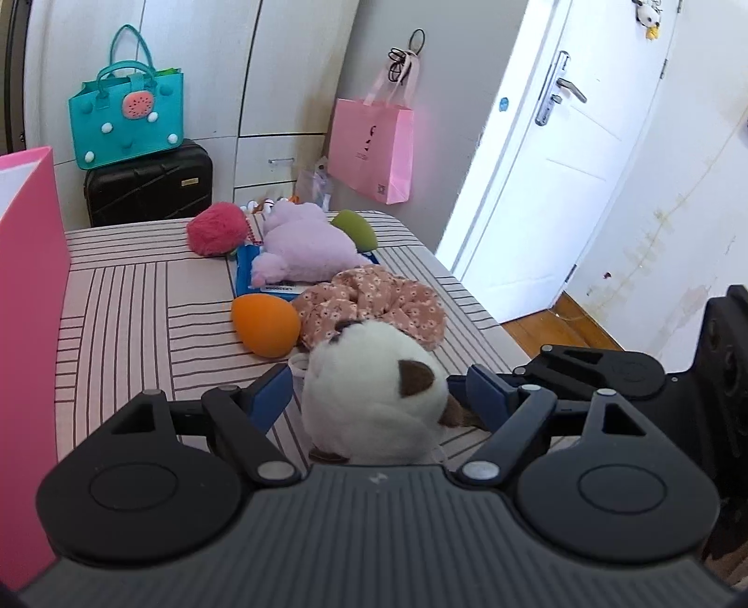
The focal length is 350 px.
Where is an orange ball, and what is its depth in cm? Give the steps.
Position in the image: (266, 322)
Edges: (265, 293), (265, 357)
Apparent size = 357 - 293 = 64 px
Physical size ≈ 4.1 cm
Depth = focal length · physical size / apparent size = 350 · 4.1 / 64 = 22.4 cm
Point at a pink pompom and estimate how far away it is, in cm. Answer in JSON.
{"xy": [219, 228], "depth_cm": 27.4}
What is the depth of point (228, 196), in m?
1.110
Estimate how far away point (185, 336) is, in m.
0.216
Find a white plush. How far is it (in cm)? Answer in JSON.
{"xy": [356, 416], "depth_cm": 14.5}
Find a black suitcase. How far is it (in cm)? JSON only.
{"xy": [169, 184], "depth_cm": 73.2}
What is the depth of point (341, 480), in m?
0.055
